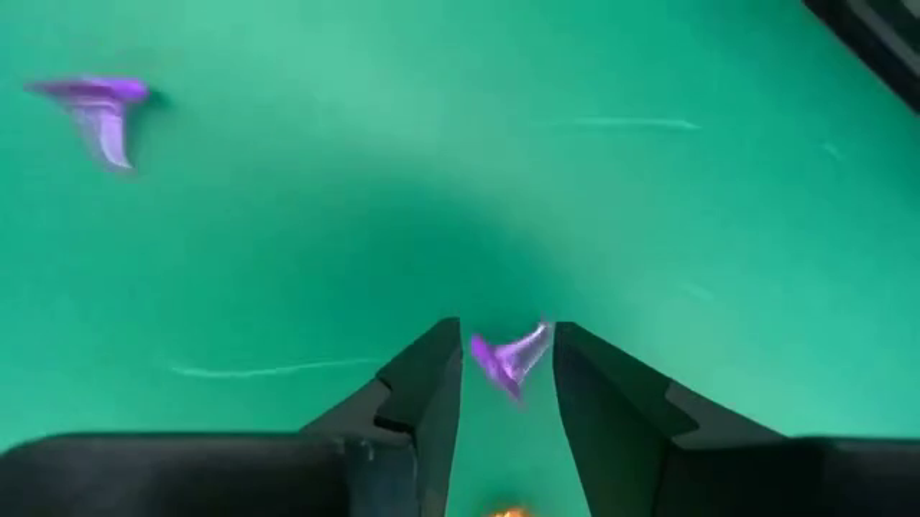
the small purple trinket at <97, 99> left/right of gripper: Left.
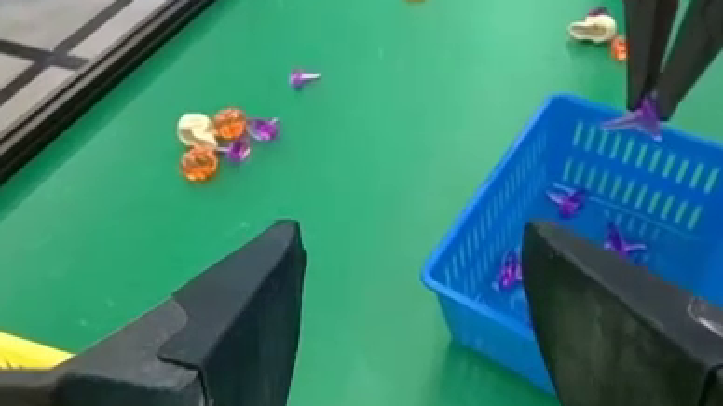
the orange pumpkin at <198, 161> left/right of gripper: Left.
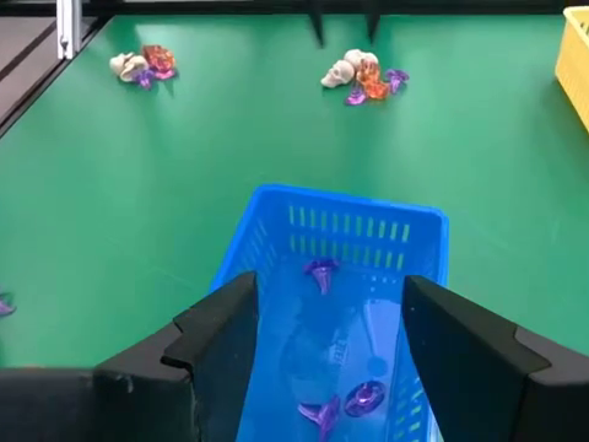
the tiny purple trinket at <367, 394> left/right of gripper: Right.
